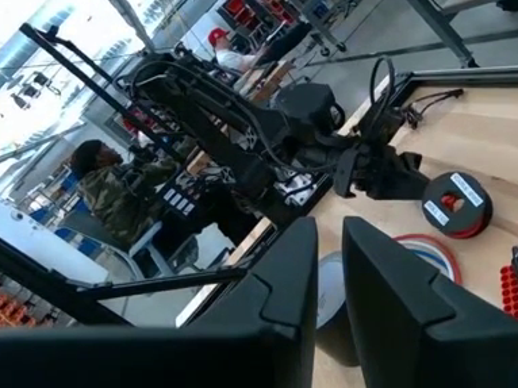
the small black spool near 460,219 broader than 10 centimeters
Reply YES or NO.

NO

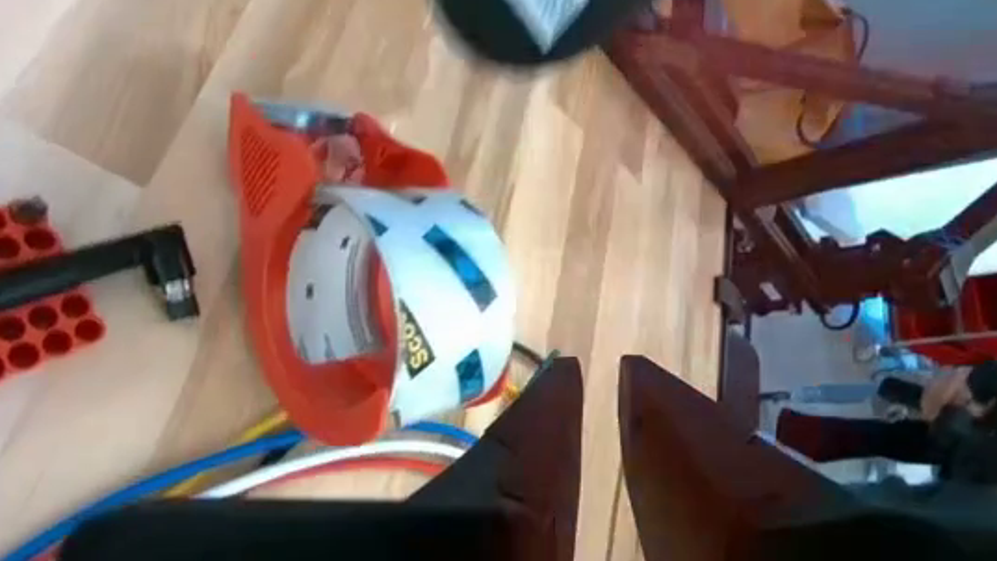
the spool near 344,331 broader than 4 centimeters
Reply YES or NO.

YES

